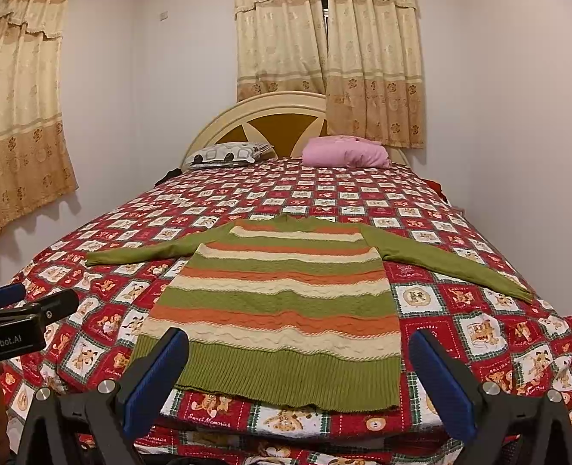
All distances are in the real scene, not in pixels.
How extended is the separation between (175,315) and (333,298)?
0.26 metres

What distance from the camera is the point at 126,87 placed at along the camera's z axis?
184.6 cm

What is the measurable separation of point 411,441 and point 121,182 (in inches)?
100.35

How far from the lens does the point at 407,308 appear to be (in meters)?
0.36

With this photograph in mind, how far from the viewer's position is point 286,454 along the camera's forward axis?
0.22m

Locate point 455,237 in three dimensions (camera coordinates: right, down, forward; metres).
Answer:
(0.458, 0.007, 0.608)

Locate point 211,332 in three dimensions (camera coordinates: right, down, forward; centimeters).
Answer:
(-10.9, 14.3, 35.2)

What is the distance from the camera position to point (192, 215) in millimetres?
855

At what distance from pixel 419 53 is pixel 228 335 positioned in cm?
226.0

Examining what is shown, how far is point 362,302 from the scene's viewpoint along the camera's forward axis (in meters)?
0.38

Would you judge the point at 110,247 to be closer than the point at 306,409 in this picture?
No

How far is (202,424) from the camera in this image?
234mm

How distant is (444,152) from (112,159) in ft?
9.20

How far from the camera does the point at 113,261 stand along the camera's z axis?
1.890 ft

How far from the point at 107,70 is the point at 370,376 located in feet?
8.62

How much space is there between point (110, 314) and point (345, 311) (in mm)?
427

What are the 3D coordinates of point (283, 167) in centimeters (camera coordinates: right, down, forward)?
(-1.5, -40.4, 159.8)

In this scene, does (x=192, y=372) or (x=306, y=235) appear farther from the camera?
(x=306, y=235)

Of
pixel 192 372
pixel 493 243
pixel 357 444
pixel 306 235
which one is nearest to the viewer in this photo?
pixel 357 444

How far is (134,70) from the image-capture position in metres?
1.88

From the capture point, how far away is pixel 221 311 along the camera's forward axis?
0.39 metres

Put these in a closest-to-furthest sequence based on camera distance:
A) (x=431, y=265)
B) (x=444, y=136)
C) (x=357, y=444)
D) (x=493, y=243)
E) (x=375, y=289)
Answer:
(x=357, y=444), (x=375, y=289), (x=431, y=265), (x=493, y=243), (x=444, y=136)

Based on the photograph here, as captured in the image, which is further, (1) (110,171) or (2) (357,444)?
(1) (110,171)
